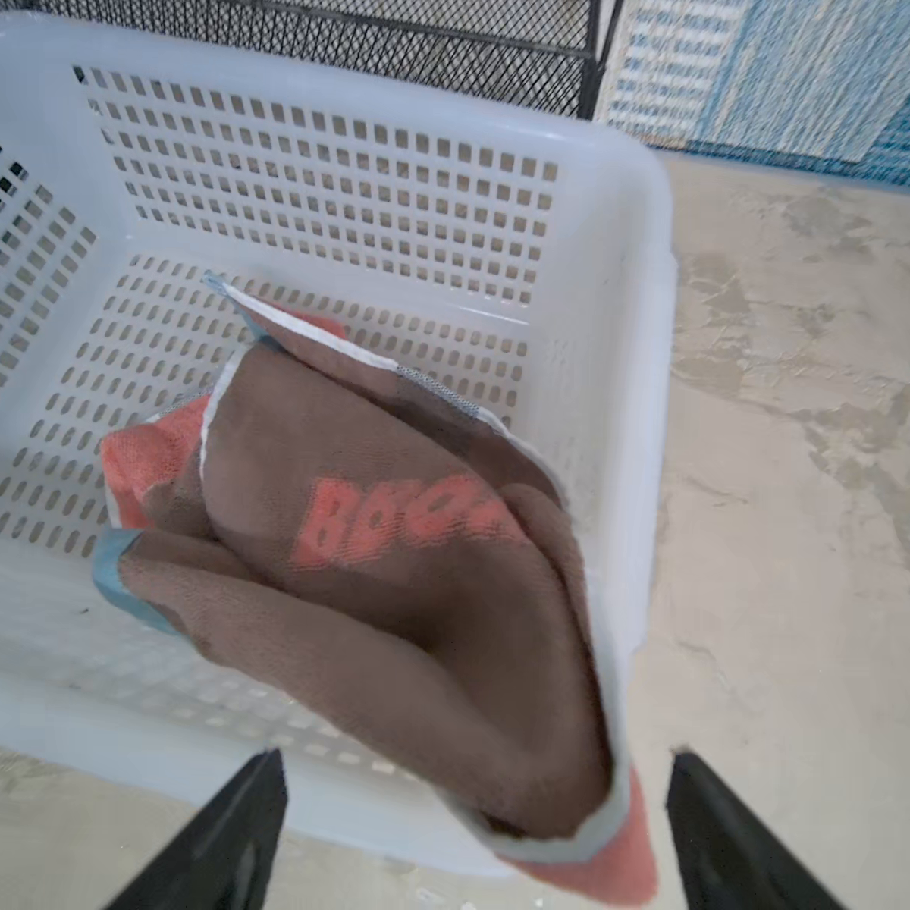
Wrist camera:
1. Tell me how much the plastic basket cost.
I can't tell the basket's price from this photo.
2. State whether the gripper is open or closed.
The gripper is open, with its two fingers spread well apart.
3. Do you need to move left to be aligned with the brown towel at pixel column 393, row 600? Reply YES or NO.
YES
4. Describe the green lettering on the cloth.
The lettering is red, not green.
5. How much approach distance remains between the fingertips and the brown towel at pixel column 393, row 600, in cm? Tell me briefly.
Roughly 8.1 cm ahead of the tips.
